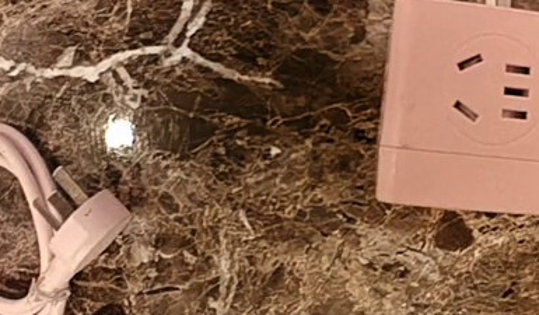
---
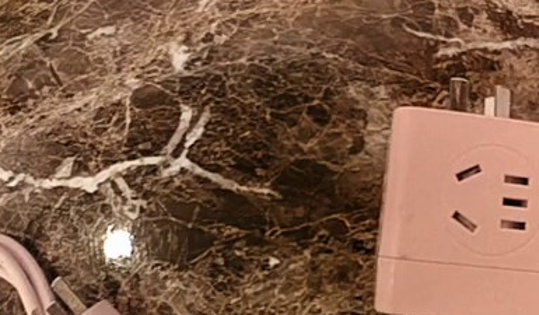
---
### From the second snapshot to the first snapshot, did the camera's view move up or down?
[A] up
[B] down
B

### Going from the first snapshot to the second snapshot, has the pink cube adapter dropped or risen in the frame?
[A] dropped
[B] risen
A

